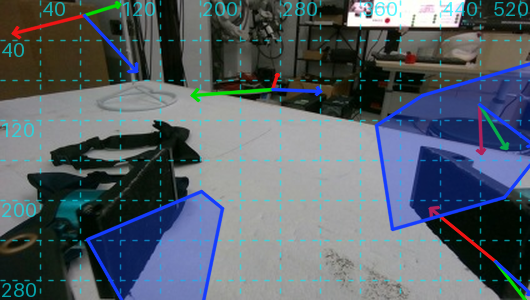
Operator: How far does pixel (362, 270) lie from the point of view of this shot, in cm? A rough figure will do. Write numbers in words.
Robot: sixteen centimetres
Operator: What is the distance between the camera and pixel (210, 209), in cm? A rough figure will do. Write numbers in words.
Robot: twenty-one centimetres
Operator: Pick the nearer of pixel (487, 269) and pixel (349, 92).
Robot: pixel (487, 269)
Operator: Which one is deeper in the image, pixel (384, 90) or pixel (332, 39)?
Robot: pixel (332, 39)
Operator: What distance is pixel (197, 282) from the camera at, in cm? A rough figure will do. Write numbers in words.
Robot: fifteen centimetres
